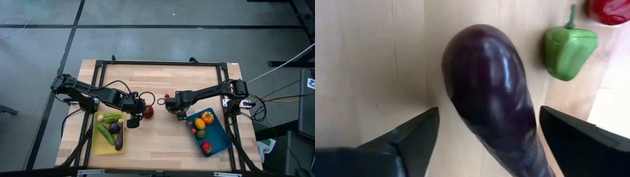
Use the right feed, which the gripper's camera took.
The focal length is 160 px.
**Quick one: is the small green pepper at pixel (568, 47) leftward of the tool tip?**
No.

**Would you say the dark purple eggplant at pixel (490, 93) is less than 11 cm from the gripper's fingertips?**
Yes.

